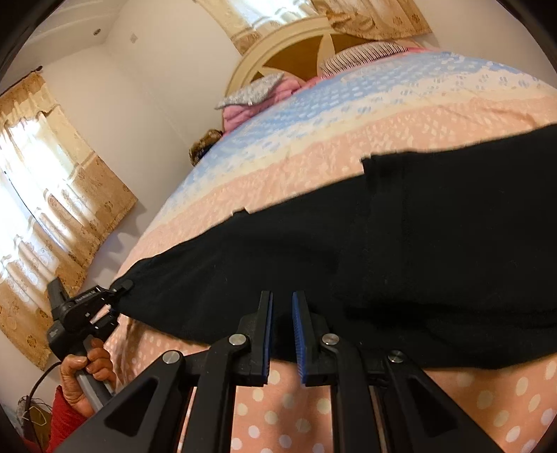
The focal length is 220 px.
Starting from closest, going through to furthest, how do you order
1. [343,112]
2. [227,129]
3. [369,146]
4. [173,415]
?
1. [173,415]
2. [369,146]
3. [343,112]
4. [227,129]

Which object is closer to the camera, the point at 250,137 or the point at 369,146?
the point at 369,146

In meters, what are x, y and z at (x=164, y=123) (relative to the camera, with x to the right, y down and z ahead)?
(-1.181, -1.099, 1.872)

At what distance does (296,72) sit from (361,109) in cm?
139.8

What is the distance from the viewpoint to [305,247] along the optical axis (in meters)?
0.165

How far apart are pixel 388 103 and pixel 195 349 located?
48.0cm

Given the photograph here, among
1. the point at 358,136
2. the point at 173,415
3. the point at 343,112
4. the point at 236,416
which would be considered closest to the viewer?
the point at 173,415

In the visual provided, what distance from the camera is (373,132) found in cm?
26.4

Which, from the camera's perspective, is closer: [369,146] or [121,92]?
[369,146]

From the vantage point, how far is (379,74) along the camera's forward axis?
1.865ft

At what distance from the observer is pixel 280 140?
1.610 feet

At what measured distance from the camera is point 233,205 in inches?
14.36

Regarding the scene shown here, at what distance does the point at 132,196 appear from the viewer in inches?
56.63

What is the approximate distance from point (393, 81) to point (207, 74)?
175.4cm

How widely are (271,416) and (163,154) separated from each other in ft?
7.197

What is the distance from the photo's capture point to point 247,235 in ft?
0.702

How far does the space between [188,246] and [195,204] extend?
0.820ft

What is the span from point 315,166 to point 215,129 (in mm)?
1926

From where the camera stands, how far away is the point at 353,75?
77.3 cm

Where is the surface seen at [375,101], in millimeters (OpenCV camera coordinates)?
(201, -266, 370)

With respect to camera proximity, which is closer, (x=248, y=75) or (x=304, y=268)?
(x=304, y=268)

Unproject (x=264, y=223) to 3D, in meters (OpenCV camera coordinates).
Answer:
(-0.013, -0.003, 0.213)

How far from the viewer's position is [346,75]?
847mm
